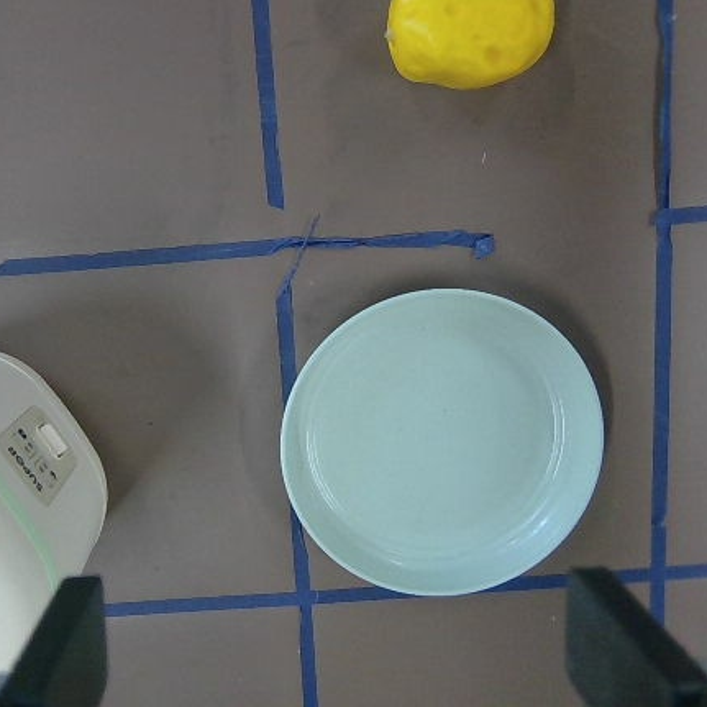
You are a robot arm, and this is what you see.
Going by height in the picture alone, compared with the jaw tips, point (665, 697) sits lower.
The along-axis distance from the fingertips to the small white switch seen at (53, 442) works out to 0.259 m.
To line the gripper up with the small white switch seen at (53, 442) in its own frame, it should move 0.136 m to the left and 0.037 m down.
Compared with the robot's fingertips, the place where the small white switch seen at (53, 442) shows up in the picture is higher.
